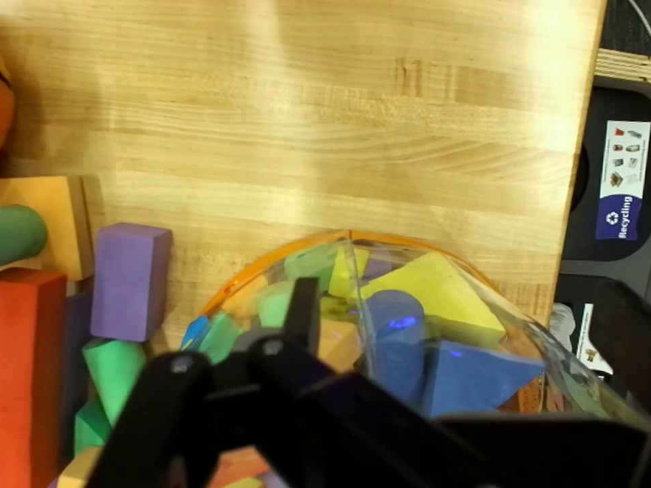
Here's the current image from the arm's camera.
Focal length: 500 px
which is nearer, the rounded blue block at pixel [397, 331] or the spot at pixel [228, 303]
The rounded blue block at pixel [397, 331]
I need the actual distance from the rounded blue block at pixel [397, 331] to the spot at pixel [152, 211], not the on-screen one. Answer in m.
0.210 meters
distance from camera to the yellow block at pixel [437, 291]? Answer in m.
0.321 meters
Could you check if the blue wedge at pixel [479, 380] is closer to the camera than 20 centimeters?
No
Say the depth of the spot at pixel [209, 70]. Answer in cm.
37.0 centimeters
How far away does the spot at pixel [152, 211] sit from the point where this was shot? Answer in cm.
38.7 centimeters
